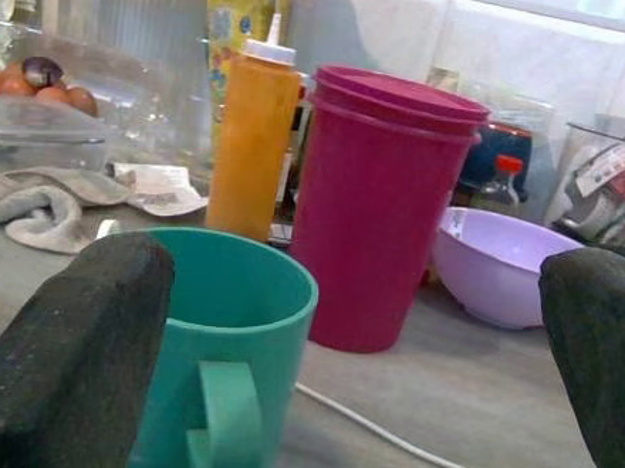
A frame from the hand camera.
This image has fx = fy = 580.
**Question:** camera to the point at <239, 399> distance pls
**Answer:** 6.7 in

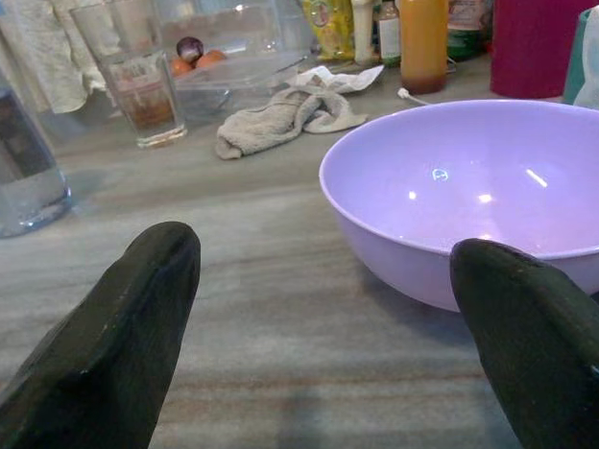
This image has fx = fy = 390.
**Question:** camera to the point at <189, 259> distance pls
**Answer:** 3.5 in

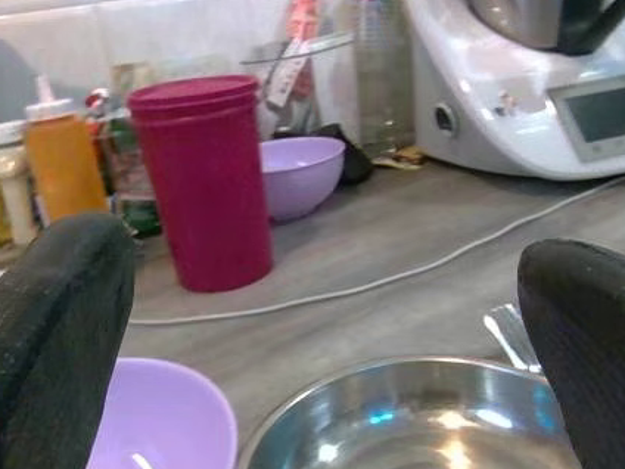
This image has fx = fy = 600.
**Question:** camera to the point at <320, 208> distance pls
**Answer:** 25.1 in

